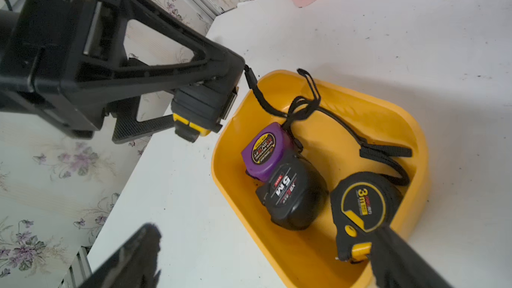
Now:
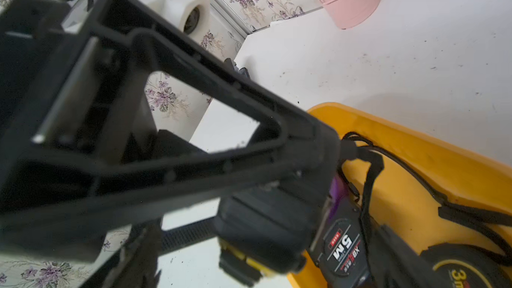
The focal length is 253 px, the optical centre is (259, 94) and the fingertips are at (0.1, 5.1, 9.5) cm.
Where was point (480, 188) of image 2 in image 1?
[389, 130]
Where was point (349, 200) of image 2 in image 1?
[293, 151]
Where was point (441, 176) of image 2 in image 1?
[363, 125]
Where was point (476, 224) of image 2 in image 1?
[384, 158]
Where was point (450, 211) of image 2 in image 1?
[366, 150]
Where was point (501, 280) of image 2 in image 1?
[390, 191]
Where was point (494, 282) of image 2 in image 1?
[385, 193]
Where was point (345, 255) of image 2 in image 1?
[284, 191]
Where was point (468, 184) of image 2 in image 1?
[381, 128]
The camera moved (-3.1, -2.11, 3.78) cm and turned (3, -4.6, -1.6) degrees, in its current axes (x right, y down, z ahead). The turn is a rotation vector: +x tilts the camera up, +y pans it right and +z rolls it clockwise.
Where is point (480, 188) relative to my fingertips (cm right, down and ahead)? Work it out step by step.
Same point in image 1: (389, 130)
Lens distortion: small
Corrected for the turn = (389, 130) rotated by (-3, 4.6, 1.6) degrees = (416, 150)
Disparity in x = 416 − 480 = -64 px
Pixels from centre = 416 − 259 = 157 px
Depth = (focal length × move right − pixels from centre × move ahead) ÷ disparity = (253 × (-3.1) − 157 × 3.78) ÷ (-64) = (-784.3 − 593.46) ÷ (-64) = -1377.76 ÷ (-64) = 21.5 cm
Right of the camera ≈ 18.8 cm
Down from the camera ≈ 7.5 cm
From the fingertips = (right, down, depth) − fingertips = (18.8, 7.5, 21.5) − (0.1, 5.1, 9.5) = (18.7, 2.4, 12.0) cm
If I closed now, would that point be between the fingertips? no
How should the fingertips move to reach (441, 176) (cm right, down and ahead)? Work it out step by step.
Same point in image 1: (363, 125)
Lens distortion: small
Corrected for the turn = (363, 125) rotated by (-3, 4.6, 1.6) degrees = (387, 143)
Disparity in x = 387 − 441 = -54 px
Pixels from centre = 387 − 259 = 128 px
Depth = (focal length × move right − pixels from centre × move ahead) ÷ disparity = (253 × (-3.1) − 128 × 3.78) ÷ (-54) = (-784.3 − 483.84) ÷ (-54) = -1268.14 ÷ (-54) = 23.5 cm
Right of the camera ≈ 16.9 cm
Down from the camera ≈ 7.1 cm
From the fingertips = (right, down, depth) − fingertips = (16.9, 7.1, 23.5) − (0.1, 5.1, 9.5) = (16.8, 2.0, 14.0) cm
If I closed now, would that point be between the fingertips? no
